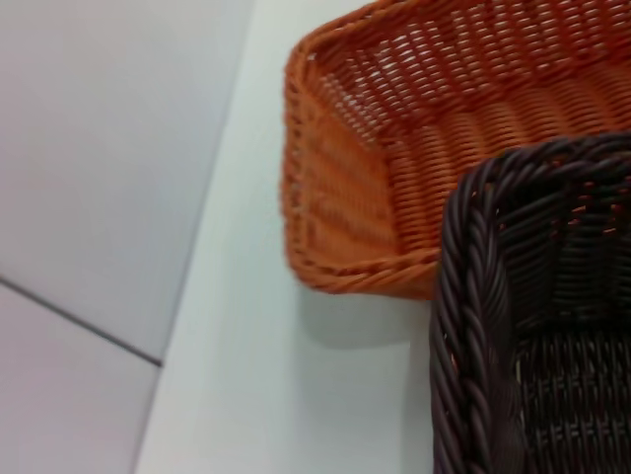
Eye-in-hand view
If I'm looking through this camera, how far away is the orange basket at (414, 129), in centimetres?
Answer:
47.4 cm.
depth of point (167, 431)
Use centimetres.
Answer:
43.9 cm.
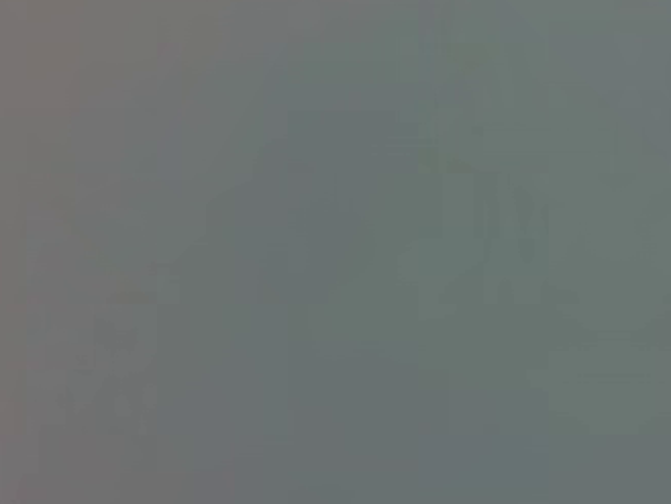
If I'm looking through this camera, how far away is the pale panelled wall at (380, 294), in centimetres?
Answer:
52.6 cm.
depth of point (143, 300)
Use centimetres.
Answer:
57.2 cm.
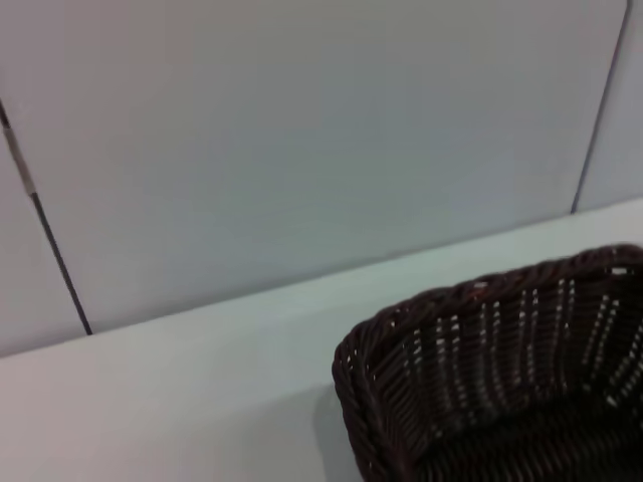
If I'm looking through this camera, how far away is point (554, 127), in centimetres?
Answer:
56.5 cm.
depth of point (67, 36)
Use centimetres.
Answer:
38.9 cm.
